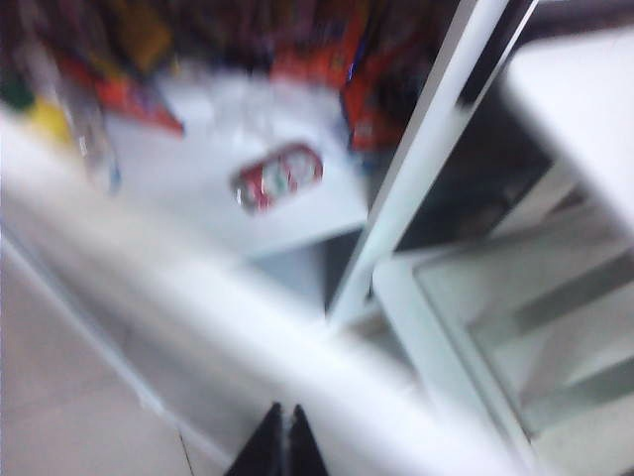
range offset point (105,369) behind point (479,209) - 17.4 cm
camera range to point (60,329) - 96.4 cm
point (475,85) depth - 41.9 cm
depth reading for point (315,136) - 66.1 cm
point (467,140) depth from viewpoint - 52.8 cm
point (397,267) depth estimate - 72.2 cm
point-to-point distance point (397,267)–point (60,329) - 73.7 cm
